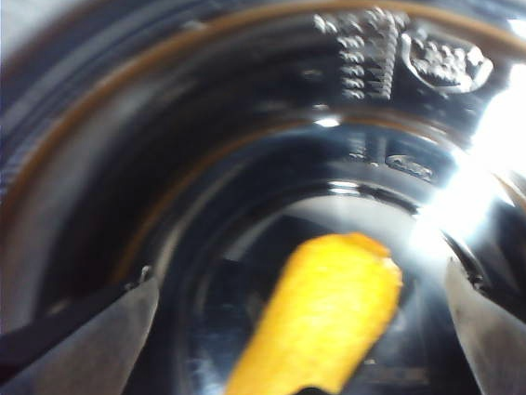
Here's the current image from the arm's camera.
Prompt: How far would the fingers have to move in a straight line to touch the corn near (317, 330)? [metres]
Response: 0.018 m

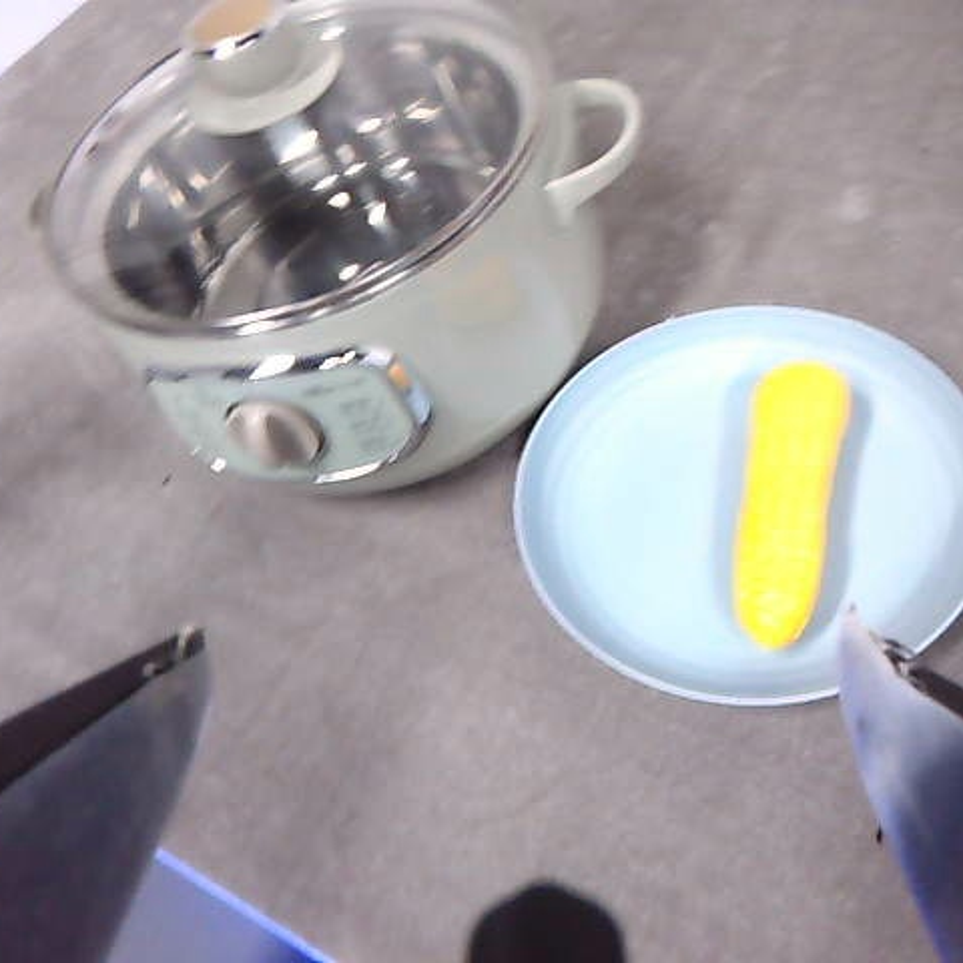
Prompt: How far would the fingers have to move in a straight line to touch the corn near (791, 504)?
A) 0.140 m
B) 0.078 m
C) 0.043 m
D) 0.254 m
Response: D

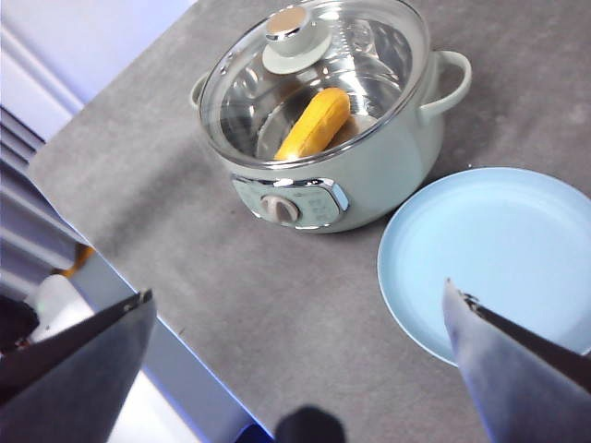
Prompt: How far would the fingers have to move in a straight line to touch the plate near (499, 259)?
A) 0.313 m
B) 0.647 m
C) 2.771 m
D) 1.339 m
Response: A

